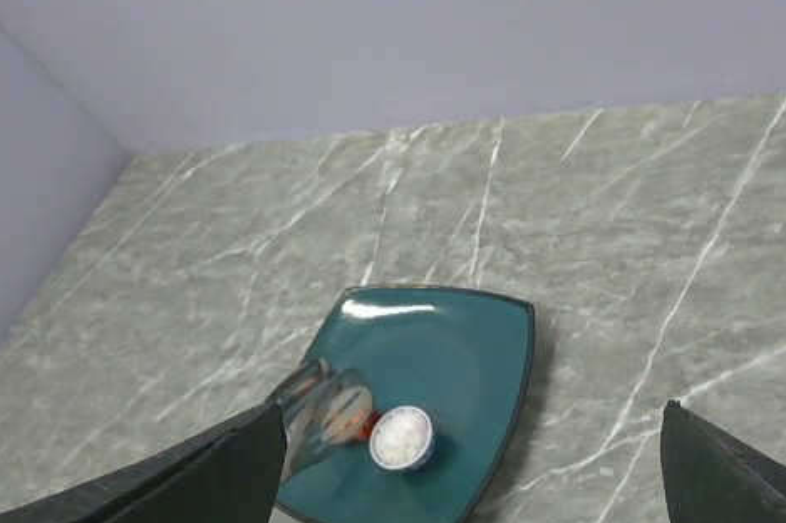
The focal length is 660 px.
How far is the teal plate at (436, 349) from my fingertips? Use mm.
Distance is 316 mm.

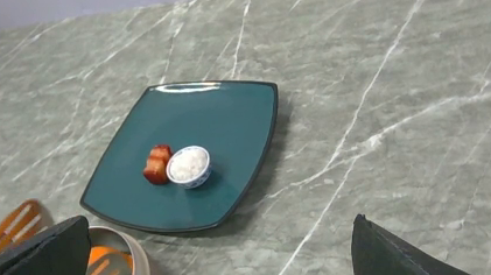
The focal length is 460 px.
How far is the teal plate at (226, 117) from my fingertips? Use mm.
Distance is 329 mm.

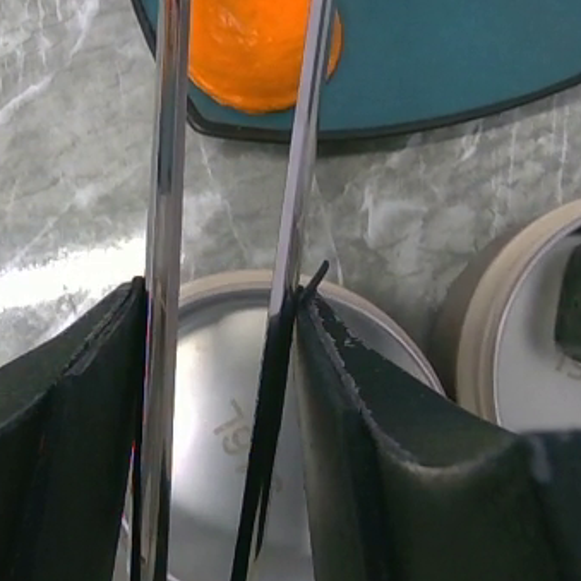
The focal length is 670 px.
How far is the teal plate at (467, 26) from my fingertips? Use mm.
Distance is 155 mm.

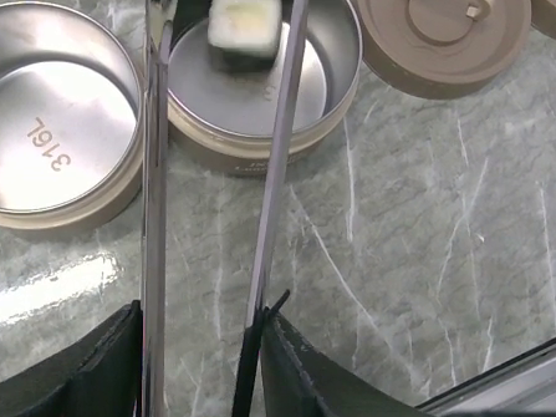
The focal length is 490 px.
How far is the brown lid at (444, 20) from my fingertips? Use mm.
Distance is 270 mm.

